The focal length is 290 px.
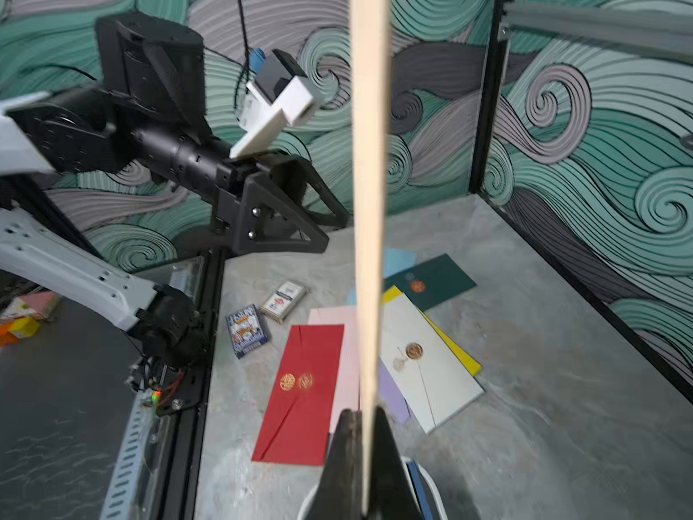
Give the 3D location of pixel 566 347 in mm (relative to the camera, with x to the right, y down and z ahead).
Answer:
(357, 132, 459)

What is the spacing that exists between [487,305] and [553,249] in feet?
0.769

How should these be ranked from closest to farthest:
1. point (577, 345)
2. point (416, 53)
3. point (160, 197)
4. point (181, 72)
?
point (181, 72), point (577, 345), point (416, 53), point (160, 197)

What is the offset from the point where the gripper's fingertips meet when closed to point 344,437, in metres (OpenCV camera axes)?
(-0.005, -0.005, -0.016)

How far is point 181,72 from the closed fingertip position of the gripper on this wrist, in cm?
28.3

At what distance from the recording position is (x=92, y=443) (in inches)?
19.18

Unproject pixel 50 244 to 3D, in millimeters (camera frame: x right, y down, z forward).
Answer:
(-393, -19, 404)

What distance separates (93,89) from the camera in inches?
10.24

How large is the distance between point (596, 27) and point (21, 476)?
1099 millimetres

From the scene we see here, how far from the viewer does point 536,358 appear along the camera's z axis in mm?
456

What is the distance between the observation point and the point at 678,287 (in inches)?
16.49

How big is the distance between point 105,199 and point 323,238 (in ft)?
2.279

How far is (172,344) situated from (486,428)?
50.4 cm

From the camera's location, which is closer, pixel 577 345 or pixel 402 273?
pixel 577 345

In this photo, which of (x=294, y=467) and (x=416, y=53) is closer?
(x=294, y=467)

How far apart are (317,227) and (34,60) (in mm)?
641

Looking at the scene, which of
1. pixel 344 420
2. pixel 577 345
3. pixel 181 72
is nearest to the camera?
pixel 344 420

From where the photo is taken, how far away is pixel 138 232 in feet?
2.467

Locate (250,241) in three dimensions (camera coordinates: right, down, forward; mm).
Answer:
(-83, -15, 260)

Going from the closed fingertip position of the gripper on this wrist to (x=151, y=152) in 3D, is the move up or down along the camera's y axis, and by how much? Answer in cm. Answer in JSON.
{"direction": "up", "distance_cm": 14.1}

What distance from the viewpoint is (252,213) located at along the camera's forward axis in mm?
252

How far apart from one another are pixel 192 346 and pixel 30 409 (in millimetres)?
309

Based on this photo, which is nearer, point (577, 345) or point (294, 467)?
point (294, 467)

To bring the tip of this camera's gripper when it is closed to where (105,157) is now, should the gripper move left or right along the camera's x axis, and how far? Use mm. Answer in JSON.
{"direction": "left", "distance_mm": 218}

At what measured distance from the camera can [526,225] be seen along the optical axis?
685 mm

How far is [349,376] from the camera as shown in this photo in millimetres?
489

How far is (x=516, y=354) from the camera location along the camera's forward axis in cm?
46.6
